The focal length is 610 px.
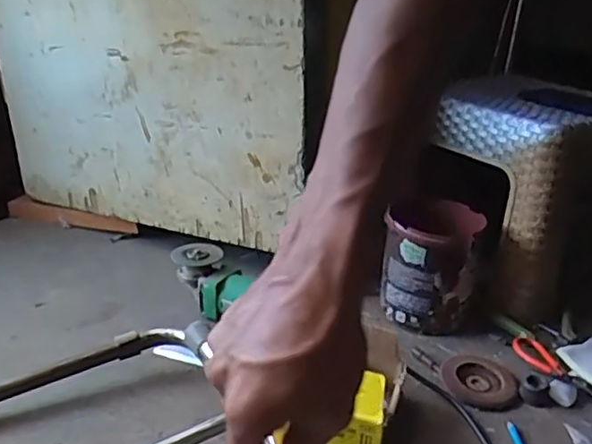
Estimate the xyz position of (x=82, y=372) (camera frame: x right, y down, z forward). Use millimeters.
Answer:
(-253, 179, 722)

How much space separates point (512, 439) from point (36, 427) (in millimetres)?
526

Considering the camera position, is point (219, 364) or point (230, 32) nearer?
point (219, 364)

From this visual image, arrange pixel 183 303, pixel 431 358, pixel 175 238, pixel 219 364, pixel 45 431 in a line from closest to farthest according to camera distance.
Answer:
pixel 219 364 < pixel 45 431 < pixel 431 358 < pixel 183 303 < pixel 175 238

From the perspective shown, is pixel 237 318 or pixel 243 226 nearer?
pixel 237 318

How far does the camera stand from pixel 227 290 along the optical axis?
84.2cm

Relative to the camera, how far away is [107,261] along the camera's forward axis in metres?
1.020

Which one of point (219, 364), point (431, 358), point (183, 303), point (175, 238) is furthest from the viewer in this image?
point (175, 238)

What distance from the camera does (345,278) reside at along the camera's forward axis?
31.1 centimetres

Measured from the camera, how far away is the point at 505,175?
87.2 centimetres

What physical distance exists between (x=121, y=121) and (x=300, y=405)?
30.66 inches

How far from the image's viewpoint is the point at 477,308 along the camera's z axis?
2.864 feet

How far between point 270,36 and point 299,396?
0.618 m

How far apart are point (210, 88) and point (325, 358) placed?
25.72 inches

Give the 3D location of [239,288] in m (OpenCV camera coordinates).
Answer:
(-0.079, 0.093, 0.848)

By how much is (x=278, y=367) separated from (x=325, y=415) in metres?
0.041

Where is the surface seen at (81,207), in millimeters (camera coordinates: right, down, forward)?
(-392, -27, 1108)

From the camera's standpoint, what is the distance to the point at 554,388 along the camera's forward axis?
0.738m

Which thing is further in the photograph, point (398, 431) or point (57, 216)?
point (57, 216)

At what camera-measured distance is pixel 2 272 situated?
0.962 meters

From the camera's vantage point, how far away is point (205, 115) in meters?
0.912

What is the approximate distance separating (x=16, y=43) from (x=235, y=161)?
0.439m

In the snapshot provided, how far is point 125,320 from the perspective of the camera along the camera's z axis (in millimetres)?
873
